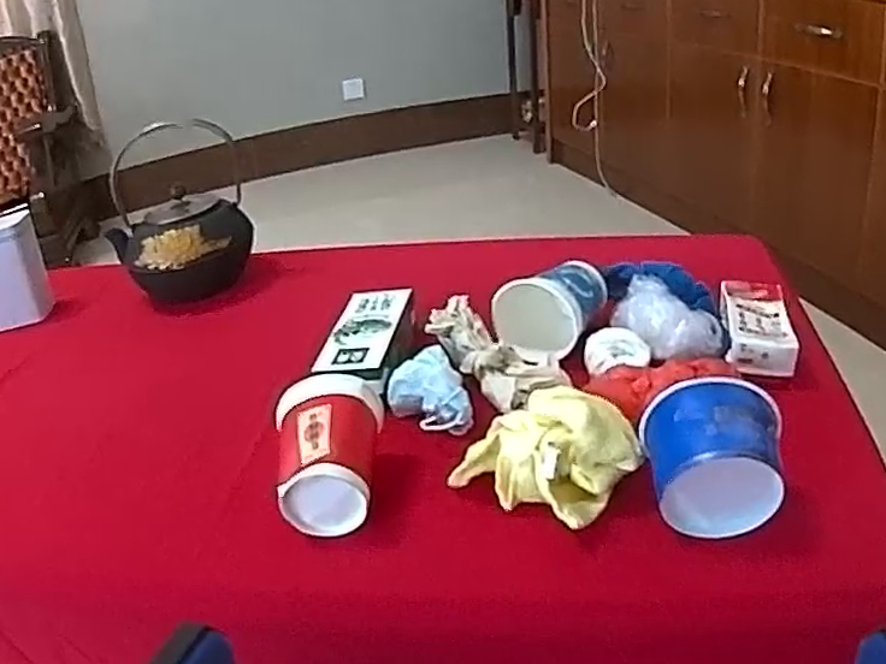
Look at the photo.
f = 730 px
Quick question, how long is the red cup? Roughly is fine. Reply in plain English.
4 inches end to end.
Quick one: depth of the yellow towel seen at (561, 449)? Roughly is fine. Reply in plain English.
Looks like 16 inches.
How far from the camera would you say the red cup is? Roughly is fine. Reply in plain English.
Roughly 17 inches.
